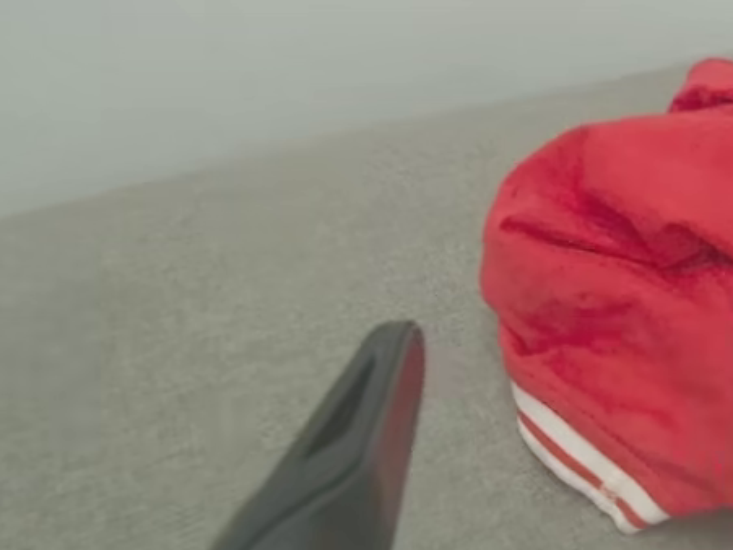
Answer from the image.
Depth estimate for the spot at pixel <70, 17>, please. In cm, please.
53.9 cm from the camera.
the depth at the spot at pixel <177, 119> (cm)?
Looks like 58.6 cm.
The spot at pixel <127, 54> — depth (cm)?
Around 55.7 cm.
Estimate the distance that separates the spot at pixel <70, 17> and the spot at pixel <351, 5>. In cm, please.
About 16.5 cm apart.
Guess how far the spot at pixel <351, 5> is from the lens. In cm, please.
Maybe 56.7 cm.
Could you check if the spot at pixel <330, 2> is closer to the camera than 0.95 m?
Yes.
